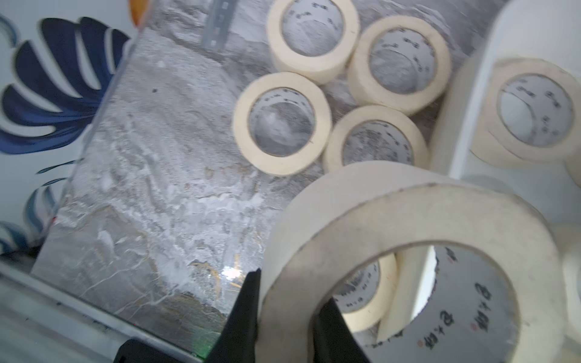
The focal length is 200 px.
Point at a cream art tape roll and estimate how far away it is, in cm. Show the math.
Position in the image: (402, 34)
Opposite edges: (353, 53), (450, 74)
Size in the image = sqrt((450 - 353)**2 + (74 - 53)**2) = 99 px
Physical size ~ 11.5 cm
Distance from the camera = focal length * physical size / size in the image = 200 * 11.5 / 99 = 23.2 cm
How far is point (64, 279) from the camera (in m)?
0.257
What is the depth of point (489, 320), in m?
0.087
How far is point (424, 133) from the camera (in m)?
0.266
